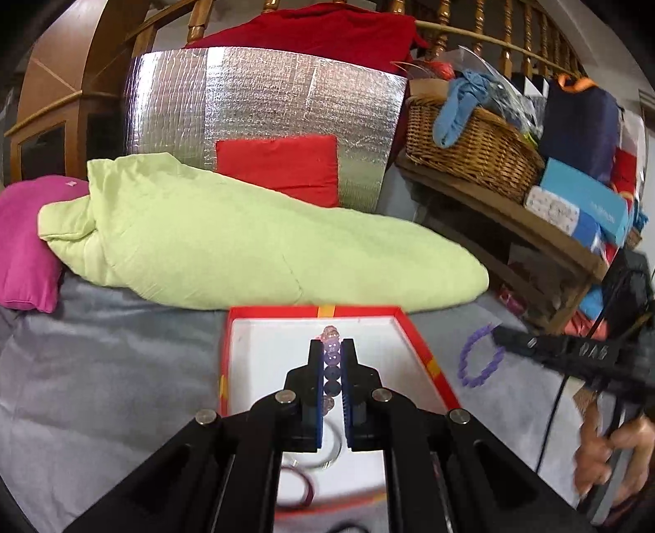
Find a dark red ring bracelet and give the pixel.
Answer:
(304, 486)

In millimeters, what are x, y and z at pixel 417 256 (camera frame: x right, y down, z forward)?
(160, -19, 434)

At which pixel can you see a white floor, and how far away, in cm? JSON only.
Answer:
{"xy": [388, 353], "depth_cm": 34.3}

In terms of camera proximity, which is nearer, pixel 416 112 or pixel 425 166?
pixel 416 112

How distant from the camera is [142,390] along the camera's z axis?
0.716ft

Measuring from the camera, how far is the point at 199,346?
301 mm

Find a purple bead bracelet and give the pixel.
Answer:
(479, 358)

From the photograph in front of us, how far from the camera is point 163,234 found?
28.2cm

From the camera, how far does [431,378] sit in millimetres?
303

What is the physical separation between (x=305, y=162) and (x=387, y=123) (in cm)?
34.7

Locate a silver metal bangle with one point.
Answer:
(333, 455)

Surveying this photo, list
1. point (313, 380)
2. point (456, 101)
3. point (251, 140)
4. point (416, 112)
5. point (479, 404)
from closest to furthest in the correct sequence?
1. point (313, 380)
2. point (479, 404)
3. point (456, 101)
4. point (416, 112)
5. point (251, 140)

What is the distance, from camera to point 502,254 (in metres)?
0.786

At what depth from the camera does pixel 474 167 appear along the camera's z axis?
0.574m

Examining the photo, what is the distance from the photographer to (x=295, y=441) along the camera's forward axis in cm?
6.5

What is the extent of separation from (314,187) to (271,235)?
20.25 inches

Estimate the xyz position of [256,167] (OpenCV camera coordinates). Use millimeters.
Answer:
(-227, -323, 757)

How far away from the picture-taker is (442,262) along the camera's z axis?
0.441m

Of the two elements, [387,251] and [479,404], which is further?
[387,251]

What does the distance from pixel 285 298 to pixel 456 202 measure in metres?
0.964

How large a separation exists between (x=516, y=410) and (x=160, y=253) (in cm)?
57.0
